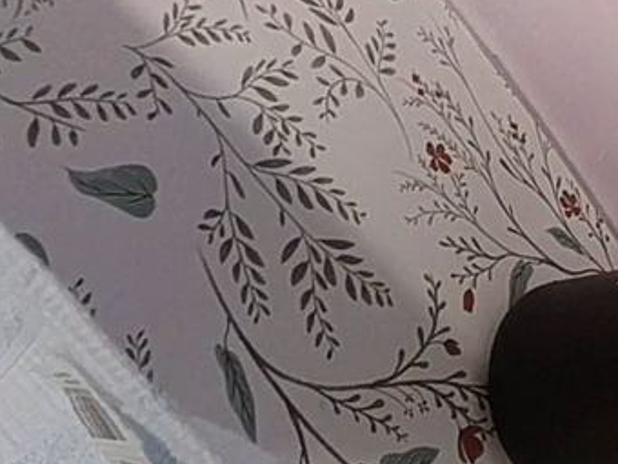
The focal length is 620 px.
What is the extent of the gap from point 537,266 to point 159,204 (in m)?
0.183

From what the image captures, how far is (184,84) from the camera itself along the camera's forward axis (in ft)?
0.735

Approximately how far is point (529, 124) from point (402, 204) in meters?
0.107

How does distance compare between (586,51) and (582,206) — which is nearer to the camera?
(586,51)

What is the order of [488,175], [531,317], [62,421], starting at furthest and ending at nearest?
[488,175] > [531,317] > [62,421]

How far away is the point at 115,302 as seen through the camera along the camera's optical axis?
193 millimetres

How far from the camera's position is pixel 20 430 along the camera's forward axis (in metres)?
0.162

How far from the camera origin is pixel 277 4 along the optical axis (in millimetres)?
254

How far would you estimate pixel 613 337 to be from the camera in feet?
0.670

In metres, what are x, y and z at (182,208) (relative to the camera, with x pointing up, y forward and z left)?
(0.008, 0.212, 0.044)

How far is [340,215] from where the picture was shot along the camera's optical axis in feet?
0.792

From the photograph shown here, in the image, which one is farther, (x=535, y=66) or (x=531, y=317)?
(x=535, y=66)

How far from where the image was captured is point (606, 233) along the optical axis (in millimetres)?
326

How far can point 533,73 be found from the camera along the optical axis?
0.321 m

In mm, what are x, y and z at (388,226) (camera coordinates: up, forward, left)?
(2, 251, -32)

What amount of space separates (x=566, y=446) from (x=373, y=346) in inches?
3.48

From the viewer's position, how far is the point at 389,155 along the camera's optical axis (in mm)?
261

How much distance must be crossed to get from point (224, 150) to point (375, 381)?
0.104m

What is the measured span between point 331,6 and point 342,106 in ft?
0.167

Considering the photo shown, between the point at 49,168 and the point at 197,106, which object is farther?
the point at 197,106

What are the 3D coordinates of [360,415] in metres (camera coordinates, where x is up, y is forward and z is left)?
(-0.068, 0.224, -0.019)

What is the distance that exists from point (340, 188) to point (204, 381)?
3.67 inches

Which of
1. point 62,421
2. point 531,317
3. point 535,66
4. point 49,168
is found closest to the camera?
point 62,421
